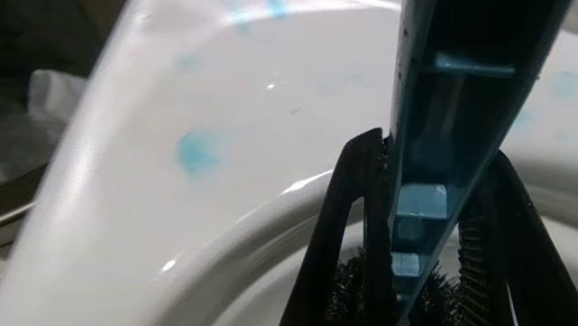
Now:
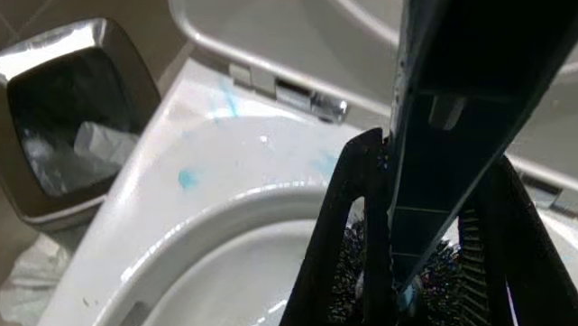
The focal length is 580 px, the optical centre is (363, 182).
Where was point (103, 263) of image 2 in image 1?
out of view
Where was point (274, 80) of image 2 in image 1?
out of view
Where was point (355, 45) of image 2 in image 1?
out of view
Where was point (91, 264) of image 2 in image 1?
out of view
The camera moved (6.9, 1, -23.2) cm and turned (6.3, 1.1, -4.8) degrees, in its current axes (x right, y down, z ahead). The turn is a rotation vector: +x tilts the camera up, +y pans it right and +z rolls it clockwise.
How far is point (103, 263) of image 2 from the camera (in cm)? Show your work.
Match in image 1: out of view, so can't triangulate
Depth ≈ 41.1 cm
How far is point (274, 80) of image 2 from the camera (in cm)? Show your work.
Match in image 1: out of view, so can't triangulate
Depth ≈ 44.3 cm
